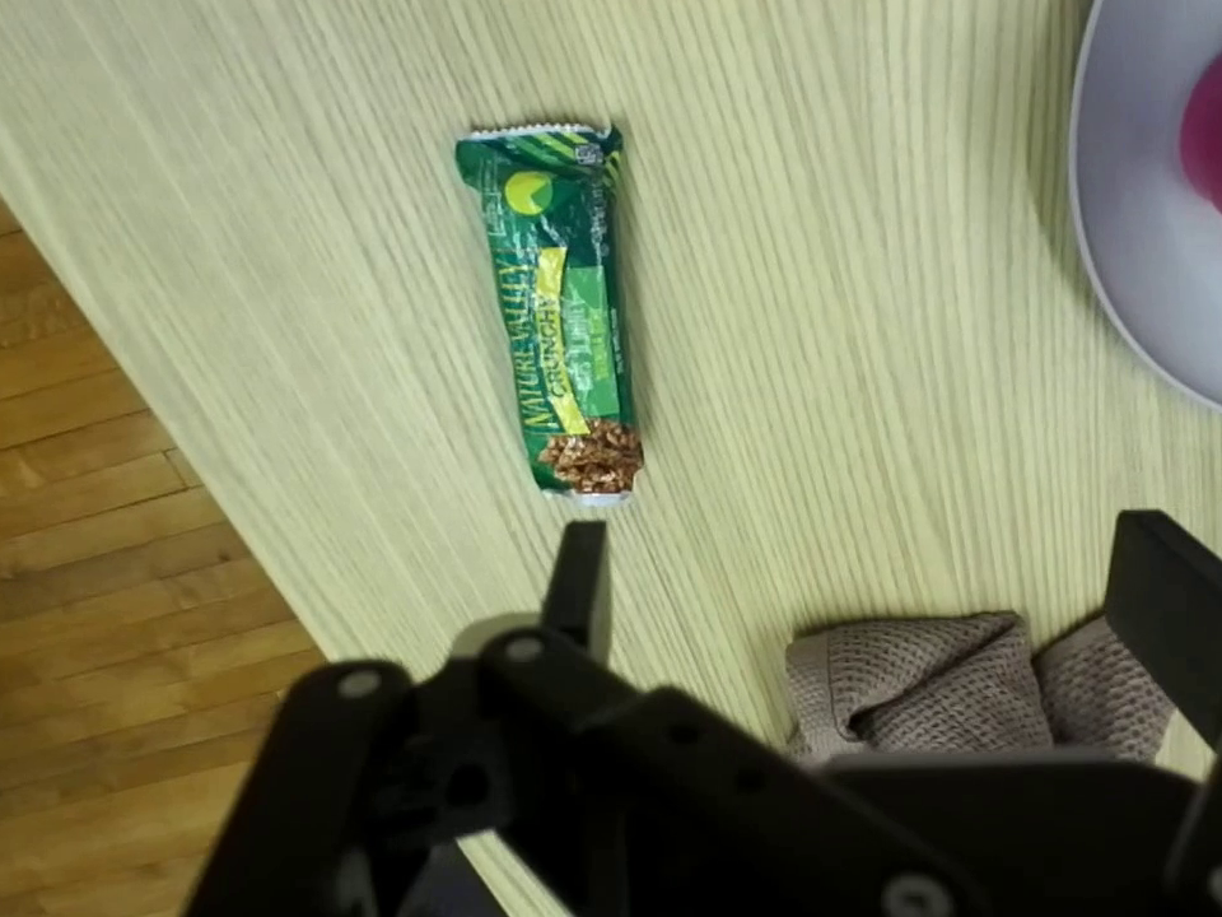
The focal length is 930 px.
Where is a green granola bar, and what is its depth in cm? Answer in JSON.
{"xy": [539, 170], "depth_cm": 28.3}
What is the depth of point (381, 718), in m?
0.10
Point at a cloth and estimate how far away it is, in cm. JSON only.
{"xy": [906, 685], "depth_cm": 39.2}
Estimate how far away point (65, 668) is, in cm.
132.2
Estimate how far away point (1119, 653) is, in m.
0.40
